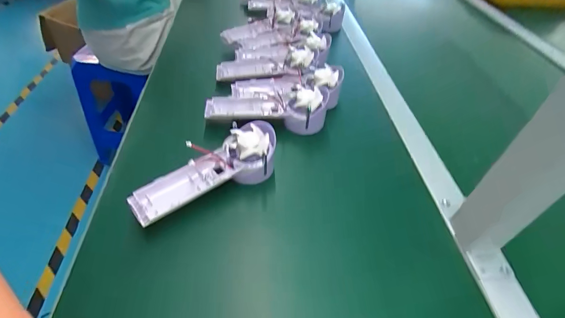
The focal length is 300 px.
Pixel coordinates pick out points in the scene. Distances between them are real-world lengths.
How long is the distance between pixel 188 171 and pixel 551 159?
0.34 m

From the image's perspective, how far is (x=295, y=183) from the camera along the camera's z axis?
489 mm

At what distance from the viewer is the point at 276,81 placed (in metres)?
0.47

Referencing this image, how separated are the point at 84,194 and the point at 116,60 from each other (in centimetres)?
55.1

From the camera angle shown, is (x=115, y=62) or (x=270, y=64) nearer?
(x=270, y=64)

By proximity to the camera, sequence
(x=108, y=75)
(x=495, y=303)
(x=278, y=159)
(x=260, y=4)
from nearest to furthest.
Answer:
(x=495, y=303)
(x=278, y=159)
(x=260, y=4)
(x=108, y=75)

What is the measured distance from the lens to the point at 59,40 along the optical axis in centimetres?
117.3

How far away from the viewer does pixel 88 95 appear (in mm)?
1093

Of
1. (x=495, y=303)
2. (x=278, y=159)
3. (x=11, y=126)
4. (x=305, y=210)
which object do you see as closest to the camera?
(x=495, y=303)

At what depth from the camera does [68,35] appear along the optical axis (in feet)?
3.71

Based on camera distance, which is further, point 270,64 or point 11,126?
point 11,126

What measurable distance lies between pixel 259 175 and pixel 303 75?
0.21 meters

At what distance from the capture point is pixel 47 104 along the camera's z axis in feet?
5.14

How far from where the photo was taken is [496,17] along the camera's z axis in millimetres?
1105

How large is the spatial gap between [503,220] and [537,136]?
0.09m

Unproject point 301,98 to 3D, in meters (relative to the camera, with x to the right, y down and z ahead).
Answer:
(0.028, -0.087, 0.436)

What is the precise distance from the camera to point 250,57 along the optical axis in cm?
54.1

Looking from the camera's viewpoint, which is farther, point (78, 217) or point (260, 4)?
point (78, 217)

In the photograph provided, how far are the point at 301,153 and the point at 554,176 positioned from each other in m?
0.29

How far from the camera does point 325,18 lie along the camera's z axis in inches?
26.91

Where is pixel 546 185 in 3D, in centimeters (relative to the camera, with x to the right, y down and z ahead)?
(22.1, 2.2, 25.5)

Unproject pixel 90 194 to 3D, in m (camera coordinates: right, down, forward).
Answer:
(-0.736, 0.138, 1.166)

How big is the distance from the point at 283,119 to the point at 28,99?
1.70 m
